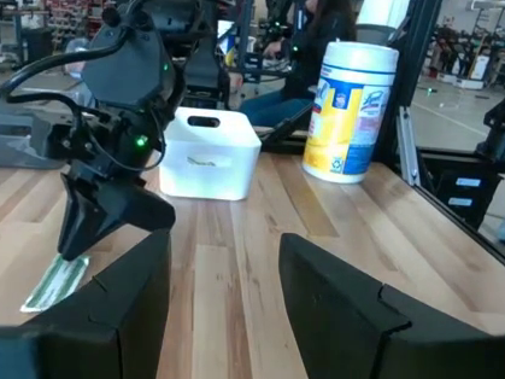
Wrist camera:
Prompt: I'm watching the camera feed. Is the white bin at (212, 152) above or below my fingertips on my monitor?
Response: above

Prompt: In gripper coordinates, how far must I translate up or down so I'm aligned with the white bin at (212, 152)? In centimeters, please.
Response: 8.0 centimeters down

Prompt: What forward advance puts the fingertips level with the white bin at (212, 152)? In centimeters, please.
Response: approx. 40.0 centimeters

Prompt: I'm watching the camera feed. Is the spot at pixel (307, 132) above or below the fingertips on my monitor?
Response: above

